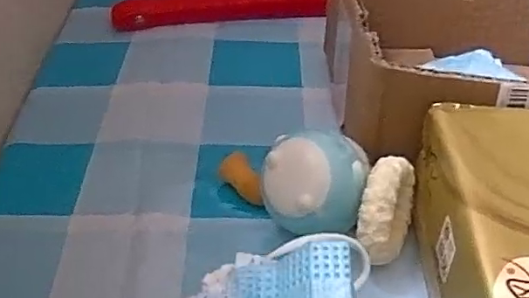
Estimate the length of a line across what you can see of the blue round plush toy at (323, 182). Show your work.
Physical span: about 4.4 cm
Edges: (260, 182), (365, 182)
Span in pixels = 365 - 260 = 105 px
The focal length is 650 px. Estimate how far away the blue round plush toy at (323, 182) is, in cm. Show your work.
Distance from the camera = focal length * physical span / span in pixels = 650 * 4.4 / 105 = 27.2 cm
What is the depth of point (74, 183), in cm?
31.3
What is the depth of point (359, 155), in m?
0.268
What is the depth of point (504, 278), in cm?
19.2
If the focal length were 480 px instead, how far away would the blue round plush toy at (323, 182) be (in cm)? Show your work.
Distance from the camera = focal length * physical span / span in pixels = 480 * 4.4 / 105 = 20.1 cm
